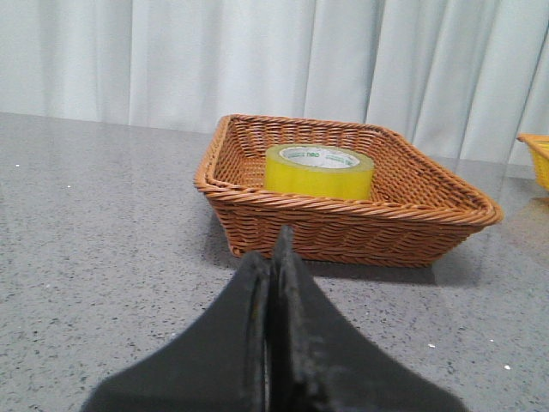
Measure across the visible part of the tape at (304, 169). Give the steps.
Real span ≈ 10.4 cm
Edges: (265, 166), (372, 175)
Apparent span = √((372 - 265)² + (175 - 166)²) = 107 px
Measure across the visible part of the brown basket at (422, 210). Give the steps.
Real span ≈ 23.5 cm
Edges: (194, 181), (494, 203)
Apparent span = √((494 - 194)² + (203 - 181)²) = 301 px
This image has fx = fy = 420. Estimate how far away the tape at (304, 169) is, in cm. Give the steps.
Depth = focal length · real span / apparent span = 420 · 10.4 / 107 = 40.8 cm
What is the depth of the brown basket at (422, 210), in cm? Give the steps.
Depth = focal length · real span / apparent span = 420 · 23.5 / 301 = 32.8 cm
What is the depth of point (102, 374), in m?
0.218
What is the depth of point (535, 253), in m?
0.419
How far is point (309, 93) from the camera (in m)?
0.758
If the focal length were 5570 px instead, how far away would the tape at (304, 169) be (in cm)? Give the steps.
Depth = focal length · real span / apparent span = 5570 · 10.4 / 107 = 541.4 cm
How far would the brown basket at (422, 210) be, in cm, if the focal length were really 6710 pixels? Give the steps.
Depth = focal length · real span / apparent span = 6710 · 23.5 / 301 = 523.9 cm
